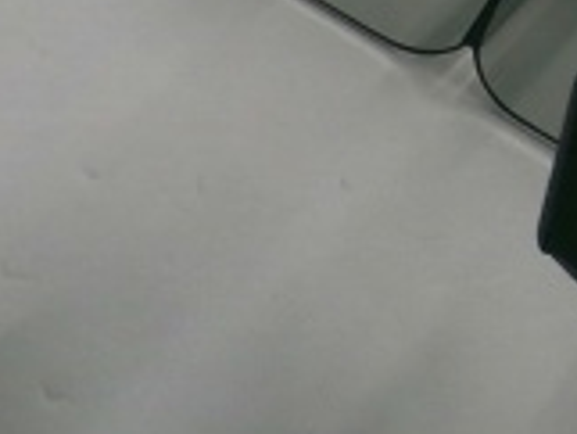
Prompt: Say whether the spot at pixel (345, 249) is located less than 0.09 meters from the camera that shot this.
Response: No

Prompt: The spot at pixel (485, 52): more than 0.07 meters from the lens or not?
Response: Yes

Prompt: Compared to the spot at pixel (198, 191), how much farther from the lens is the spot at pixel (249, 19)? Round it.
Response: 0.03 meters

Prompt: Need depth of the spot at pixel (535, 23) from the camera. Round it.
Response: 0.15 meters

